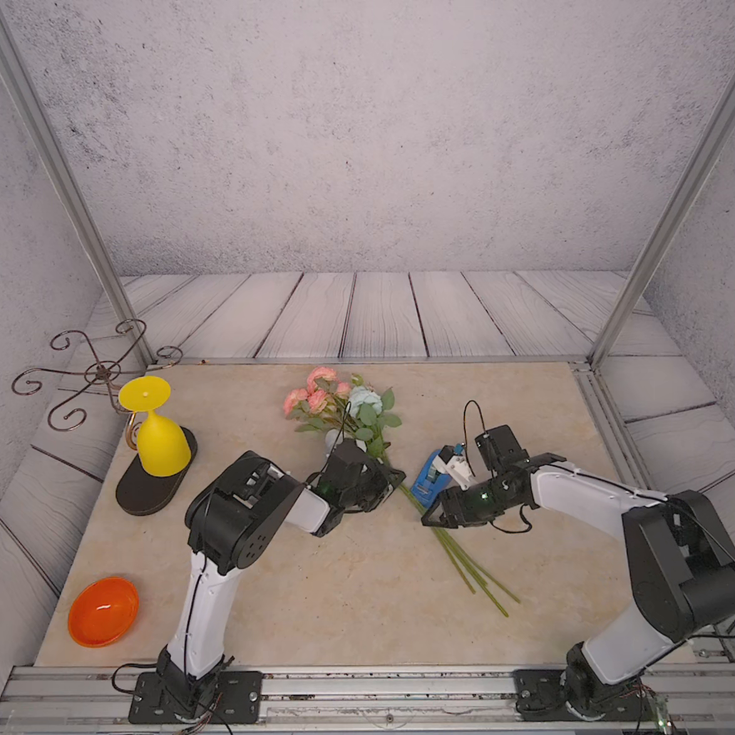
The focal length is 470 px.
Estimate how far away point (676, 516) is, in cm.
51.5
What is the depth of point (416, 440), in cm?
107.4
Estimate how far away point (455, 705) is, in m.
0.738
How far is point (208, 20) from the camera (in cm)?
73.6
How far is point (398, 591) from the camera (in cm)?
85.9
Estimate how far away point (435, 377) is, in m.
1.205
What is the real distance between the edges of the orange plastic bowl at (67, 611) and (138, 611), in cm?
11.0
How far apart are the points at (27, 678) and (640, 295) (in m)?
1.429
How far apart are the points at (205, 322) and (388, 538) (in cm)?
68.7
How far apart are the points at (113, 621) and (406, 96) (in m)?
1.028
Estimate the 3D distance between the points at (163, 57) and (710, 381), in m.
1.119
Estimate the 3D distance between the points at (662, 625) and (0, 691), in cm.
94.1
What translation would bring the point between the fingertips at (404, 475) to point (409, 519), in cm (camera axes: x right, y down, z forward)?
0.3, 7.9, -4.7
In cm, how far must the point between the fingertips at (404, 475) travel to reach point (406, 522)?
9.8
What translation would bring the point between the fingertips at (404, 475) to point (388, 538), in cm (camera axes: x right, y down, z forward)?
-3.9, 11.5, -5.7
